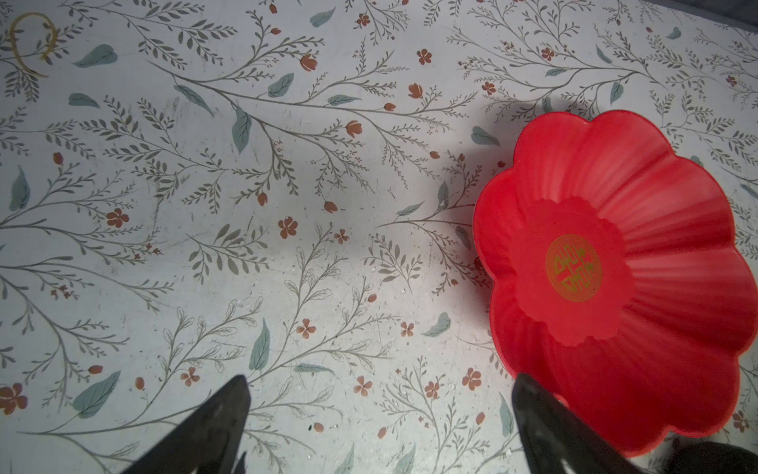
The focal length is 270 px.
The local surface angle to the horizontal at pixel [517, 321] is 36°.
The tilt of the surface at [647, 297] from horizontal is 36°.
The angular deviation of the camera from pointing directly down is 13°.
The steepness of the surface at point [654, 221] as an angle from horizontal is 37°.
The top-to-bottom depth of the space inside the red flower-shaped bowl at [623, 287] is 48 mm.
